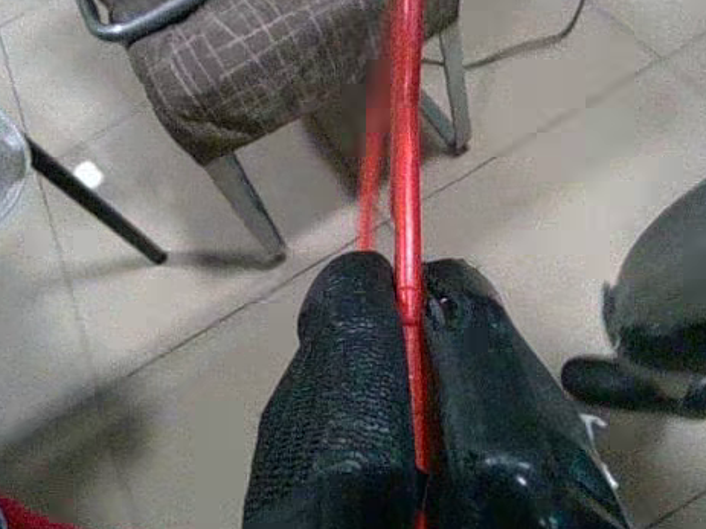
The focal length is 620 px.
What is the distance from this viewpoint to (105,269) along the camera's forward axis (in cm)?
114.0

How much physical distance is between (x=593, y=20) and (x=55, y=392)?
1.147 meters

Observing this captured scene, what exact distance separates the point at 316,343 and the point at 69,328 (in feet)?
3.760

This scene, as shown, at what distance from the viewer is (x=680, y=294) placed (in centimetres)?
42.5

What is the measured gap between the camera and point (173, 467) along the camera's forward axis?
0.930m

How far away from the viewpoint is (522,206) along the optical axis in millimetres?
983

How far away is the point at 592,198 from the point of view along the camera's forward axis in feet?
3.138

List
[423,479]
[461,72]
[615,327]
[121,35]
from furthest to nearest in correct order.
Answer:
1. [461,72]
2. [121,35]
3. [615,327]
4. [423,479]

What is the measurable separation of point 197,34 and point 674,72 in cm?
78.3

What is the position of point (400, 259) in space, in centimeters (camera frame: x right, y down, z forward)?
(0.6, -0.1, 8.5)

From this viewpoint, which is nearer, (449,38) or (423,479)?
(423,479)

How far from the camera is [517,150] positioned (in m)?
1.035

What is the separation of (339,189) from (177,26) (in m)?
0.424

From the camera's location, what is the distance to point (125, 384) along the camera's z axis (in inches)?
40.06

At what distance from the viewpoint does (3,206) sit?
1.519ft

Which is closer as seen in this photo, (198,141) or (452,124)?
(198,141)

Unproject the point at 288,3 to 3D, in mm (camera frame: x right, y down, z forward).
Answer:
(-75, -304, 715)

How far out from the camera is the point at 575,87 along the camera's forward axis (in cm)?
106.4

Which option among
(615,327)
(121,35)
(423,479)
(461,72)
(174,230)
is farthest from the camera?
(174,230)

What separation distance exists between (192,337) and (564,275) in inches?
23.17

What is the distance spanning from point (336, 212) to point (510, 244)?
29.4 centimetres

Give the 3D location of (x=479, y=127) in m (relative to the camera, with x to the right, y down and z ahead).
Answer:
(0.219, -0.237, 1.076)
